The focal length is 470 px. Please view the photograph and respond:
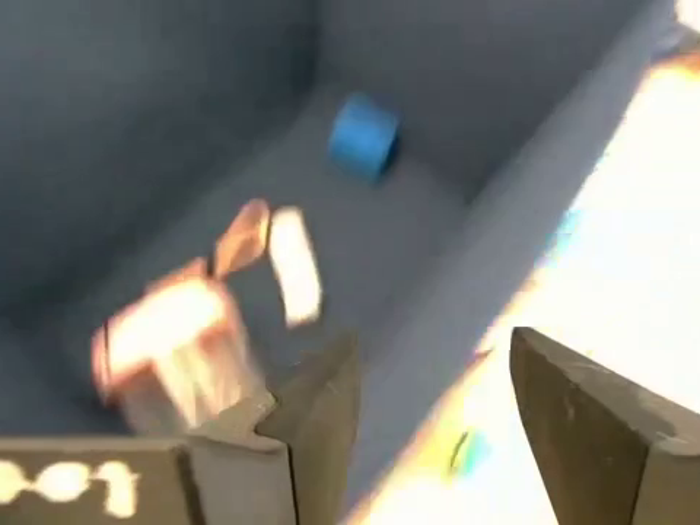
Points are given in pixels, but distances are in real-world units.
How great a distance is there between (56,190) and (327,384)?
0.37 m

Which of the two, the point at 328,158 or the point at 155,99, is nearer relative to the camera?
the point at 155,99

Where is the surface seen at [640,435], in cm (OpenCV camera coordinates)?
(3.7, 2.2, 5.6)

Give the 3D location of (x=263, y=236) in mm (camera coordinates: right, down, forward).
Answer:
(-73, -22, 414)

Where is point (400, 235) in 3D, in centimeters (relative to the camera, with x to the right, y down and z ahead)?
(4.6, -2.4, 42.0)

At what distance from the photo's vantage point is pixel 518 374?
96 millimetres

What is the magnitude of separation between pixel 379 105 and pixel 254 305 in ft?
0.70

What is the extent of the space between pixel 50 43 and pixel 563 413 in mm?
364

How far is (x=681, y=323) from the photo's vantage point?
1.318ft

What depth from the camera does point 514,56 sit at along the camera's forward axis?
0.31m

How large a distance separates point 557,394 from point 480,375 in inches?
12.33

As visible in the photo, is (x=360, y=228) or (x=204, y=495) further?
(x=360, y=228)

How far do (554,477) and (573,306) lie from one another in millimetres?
365

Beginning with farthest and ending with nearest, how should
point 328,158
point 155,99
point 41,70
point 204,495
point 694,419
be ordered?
point 328,158 → point 155,99 → point 41,70 → point 694,419 → point 204,495

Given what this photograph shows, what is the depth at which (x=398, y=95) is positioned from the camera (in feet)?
1.35

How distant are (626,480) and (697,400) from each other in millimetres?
415

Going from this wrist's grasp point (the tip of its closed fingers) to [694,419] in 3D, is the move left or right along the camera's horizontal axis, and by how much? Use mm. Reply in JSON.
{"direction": "right", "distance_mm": 26}

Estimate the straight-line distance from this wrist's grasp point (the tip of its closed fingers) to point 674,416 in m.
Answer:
0.05

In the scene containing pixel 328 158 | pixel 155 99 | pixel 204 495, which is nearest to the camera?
pixel 204 495

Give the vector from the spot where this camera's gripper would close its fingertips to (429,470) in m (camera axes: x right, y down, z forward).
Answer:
(0.038, 0.134, 0.237)

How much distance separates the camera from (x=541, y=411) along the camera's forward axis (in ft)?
0.28

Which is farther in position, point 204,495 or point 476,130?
point 476,130

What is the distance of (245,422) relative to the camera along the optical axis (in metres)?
0.07

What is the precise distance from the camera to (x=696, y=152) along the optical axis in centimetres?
49.4

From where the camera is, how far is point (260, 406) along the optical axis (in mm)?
71

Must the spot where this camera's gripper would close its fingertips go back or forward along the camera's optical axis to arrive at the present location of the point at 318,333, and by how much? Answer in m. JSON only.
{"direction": "forward", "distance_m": 0.272}

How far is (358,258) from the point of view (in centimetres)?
40.9
